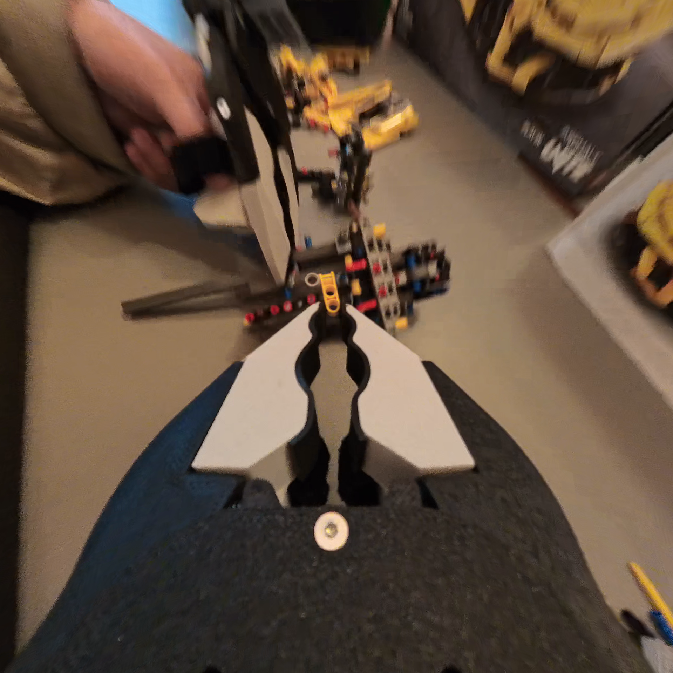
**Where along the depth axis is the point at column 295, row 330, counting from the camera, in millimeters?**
111 millimeters or so.

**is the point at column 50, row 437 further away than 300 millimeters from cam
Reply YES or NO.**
NO

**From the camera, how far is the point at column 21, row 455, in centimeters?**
About 16.4 centimeters from the camera.

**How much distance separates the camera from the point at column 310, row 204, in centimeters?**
Approximately 27.5 centimeters.

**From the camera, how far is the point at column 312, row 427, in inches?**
It's 2.9 inches away.

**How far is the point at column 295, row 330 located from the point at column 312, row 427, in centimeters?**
My estimate is 4.7 centimeters.

